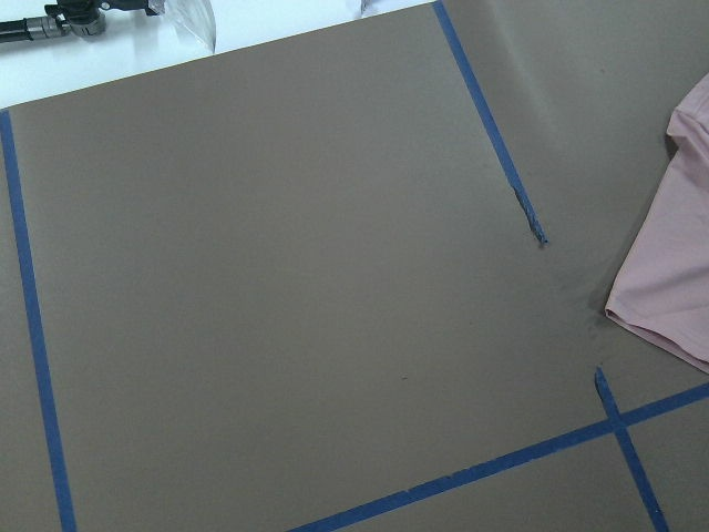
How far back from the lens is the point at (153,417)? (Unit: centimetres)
It's roughly 38.3 centimetres from the lens.

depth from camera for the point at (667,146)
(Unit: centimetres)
Somewhere near 45.2 centimetres.

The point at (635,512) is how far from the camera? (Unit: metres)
Estimated at 0.373 metres.

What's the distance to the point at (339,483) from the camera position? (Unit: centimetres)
Roughly 37.4 centimetres from the viewpoint.

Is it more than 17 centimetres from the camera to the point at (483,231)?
Yes

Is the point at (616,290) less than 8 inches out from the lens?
No

